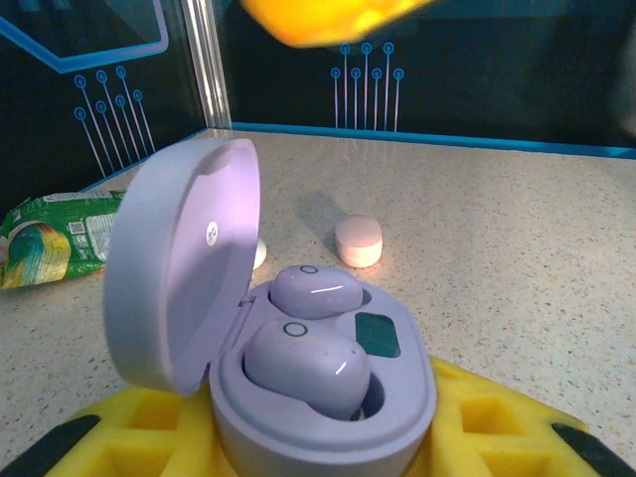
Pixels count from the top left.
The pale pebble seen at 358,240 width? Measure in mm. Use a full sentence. The pale pebble seen at 358,240 has a width of 41 millimetres.
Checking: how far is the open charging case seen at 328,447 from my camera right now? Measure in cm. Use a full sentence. The range from the camera to the open charging case seen at 328,447 is 5.2 centimetres.
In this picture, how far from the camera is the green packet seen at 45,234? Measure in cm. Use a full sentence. The distance from the camera to the green packet seen at 45,234 is 34.8 centimetres.
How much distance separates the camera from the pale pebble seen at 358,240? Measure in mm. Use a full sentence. From where the picture was taken, the pale pebble seen at 358,240 is about 334 millimetres away.
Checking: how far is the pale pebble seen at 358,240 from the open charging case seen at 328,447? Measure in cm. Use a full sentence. In the real scene, the pale pebble seen at 358,240 and the open charging case seen at 328,447 are separated by 28.5 centimetres, point to point.
